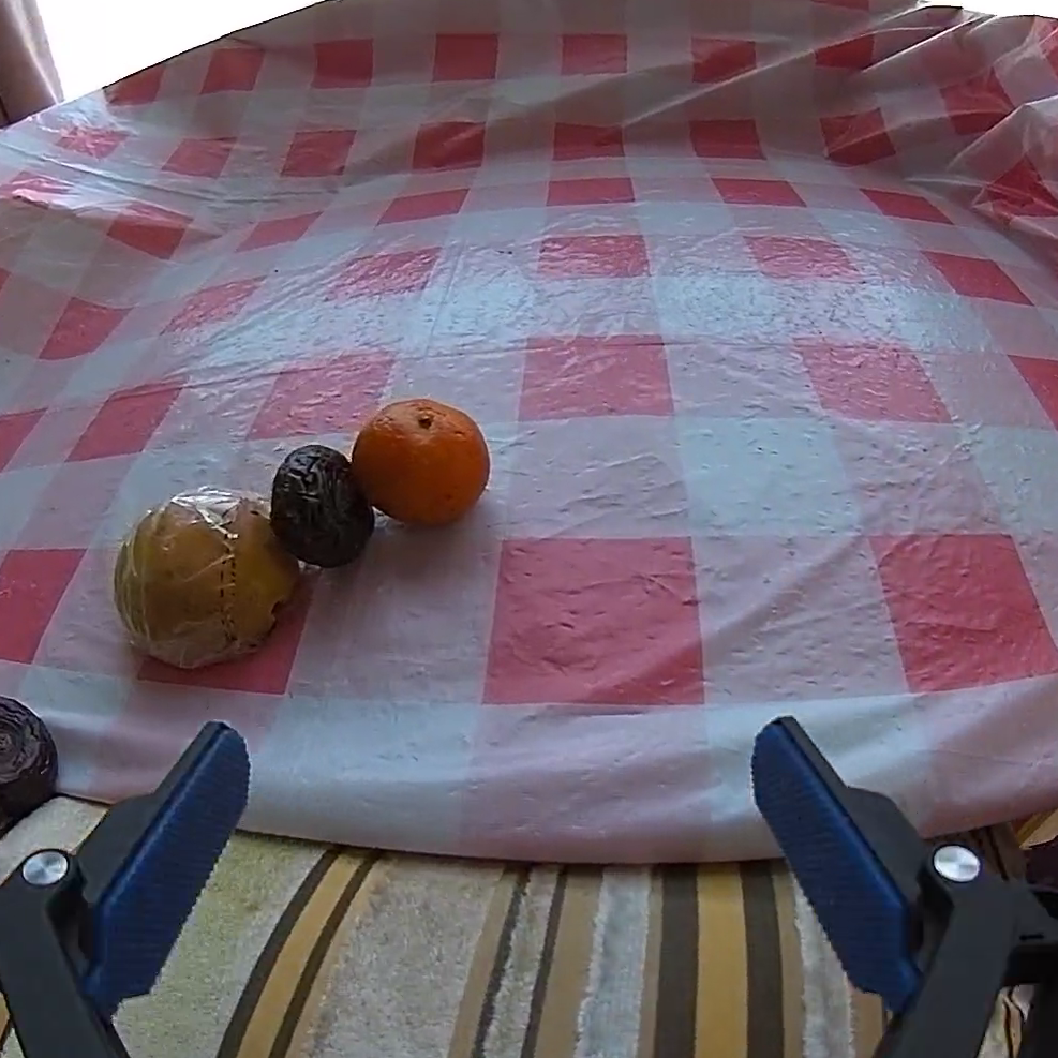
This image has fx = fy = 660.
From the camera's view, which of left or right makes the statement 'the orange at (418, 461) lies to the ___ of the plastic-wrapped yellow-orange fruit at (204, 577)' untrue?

left

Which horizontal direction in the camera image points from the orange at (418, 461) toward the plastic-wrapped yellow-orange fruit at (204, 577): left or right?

left

